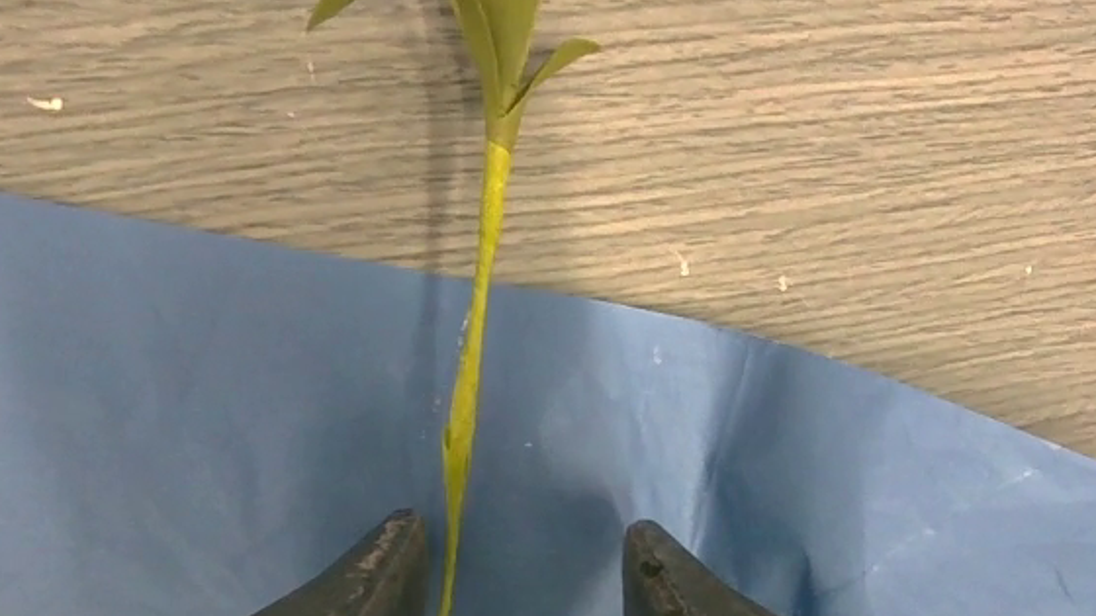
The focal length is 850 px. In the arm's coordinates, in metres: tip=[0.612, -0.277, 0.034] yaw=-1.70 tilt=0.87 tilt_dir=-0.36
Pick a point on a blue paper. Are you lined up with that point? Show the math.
Blue paper: pixel (69, 417)
Spot straight below the gripper: (519, 529)
Error right in the image ≈ -0.072 m
Error up in the image ≈ 0.020 m
Image right, in the arm's axes = (cos(yaw), sin(yaw)) = (cos(-1.70), sin(-1.70)) = (-0.129, -0.992)
Image up, in the arm's axes = (-sin(yaw), cos(yaw)) = (0.992, -0.129)
Move = error right · image right + error up · image up = -0.072 · (-0.129, -0.992) + 0.020 · (0.992, -0.129) = (0.029, 0.069) m
Target = tip + move = (0.612, -0.277) + (0.029, 0.069) = (0.641, -0.208) m
Length of the move = √(0.029² + 0.069²) = 0.075 m
Lined up (within 0.02 m)? 0.075 ≥ 0.02, so no
